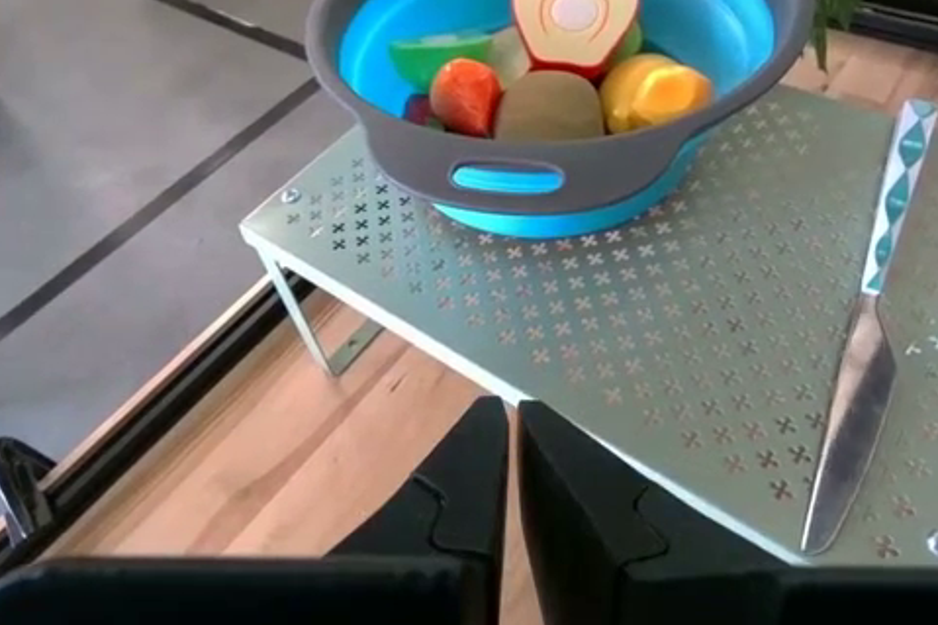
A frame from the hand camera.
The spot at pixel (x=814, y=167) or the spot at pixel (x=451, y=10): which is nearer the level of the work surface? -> The spot at pixel (x=814, y=167).
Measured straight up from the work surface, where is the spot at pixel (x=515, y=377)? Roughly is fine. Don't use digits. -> Fifteen centimetres.
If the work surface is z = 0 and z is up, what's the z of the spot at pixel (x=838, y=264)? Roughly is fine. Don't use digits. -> Fifteen centimetres.
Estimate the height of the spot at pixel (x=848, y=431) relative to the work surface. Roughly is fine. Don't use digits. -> Fifteen centimetres.
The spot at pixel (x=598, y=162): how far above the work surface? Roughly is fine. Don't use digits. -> Twenty-three centimetres.
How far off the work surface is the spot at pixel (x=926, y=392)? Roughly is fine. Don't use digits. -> Fifteen centimetres.
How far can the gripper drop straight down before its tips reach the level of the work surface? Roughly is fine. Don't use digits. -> Twenty-seven centimetres.
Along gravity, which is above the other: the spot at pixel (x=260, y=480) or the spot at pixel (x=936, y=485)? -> The spot at pixel (x=936, y=485).
